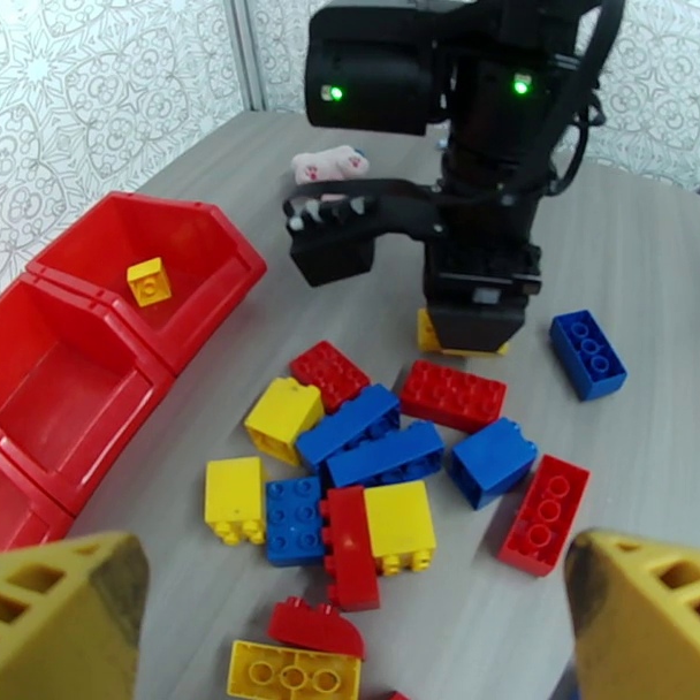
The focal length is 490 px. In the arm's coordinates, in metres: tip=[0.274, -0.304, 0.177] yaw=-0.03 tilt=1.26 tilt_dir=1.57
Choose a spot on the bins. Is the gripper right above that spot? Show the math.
Bins: at (59, 393)
Going straight down, the gripper lands at: (381, 652)
Error right in the picture: about -0.256 m
Error up in the picture: about 0.180 m
Picture right, in the arm's axes = (cos(yaw), sin(yaw)) = (cos(-0.03), sin(-0.03)) = (1.000, -0.030)
Picture up, in the arm's axes = (-sin(yaw), cos(yaw)) = (0.030, 1.000)
Move = error right * picture right + error up * picture up = -0.256 * (1.000, -0.030) + 0.180 * (0.030, 1.000) = (-0.251, 0.188) m
New position = tip + move = (0.274, -0.304) + (-0.251, 0.188) = (0.023, -0.116) m
Distance to move = sqrt((-0.251)^2 + 0.188^2) = 0.314 m
Lined up (within 0.02 m)? 0.314 >= 0.02, so no
